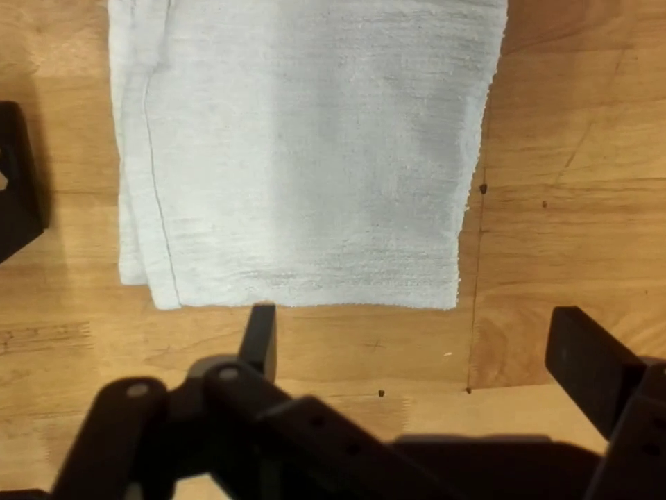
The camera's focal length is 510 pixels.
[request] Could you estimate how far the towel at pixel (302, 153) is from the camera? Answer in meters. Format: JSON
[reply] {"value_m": 0.28}
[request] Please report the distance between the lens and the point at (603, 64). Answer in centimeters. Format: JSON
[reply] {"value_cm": 30}
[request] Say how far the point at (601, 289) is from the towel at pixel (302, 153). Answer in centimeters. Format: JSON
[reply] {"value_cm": 23}
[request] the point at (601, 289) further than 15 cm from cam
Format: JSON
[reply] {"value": true}
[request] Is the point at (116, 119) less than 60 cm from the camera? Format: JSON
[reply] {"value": true}
